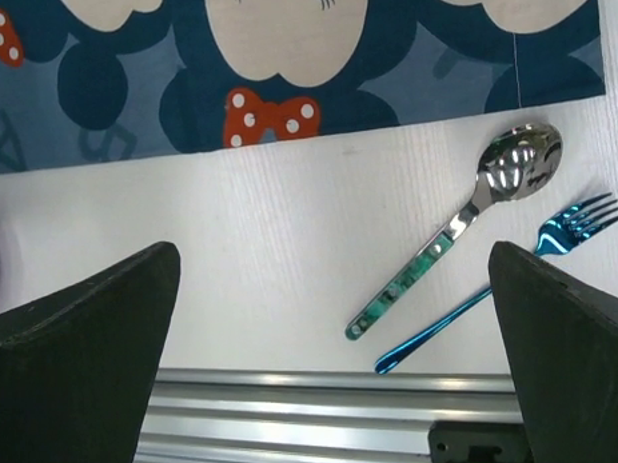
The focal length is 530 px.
Which edge of the fork at x=581, y=220, left or right as the camera sees it, should a person grab to hold it at the end farthest from the gripper? -> Right.
Would lifting the fork at x=581, y=220 straight up in the picture leave it on the left side of the image? -> No.
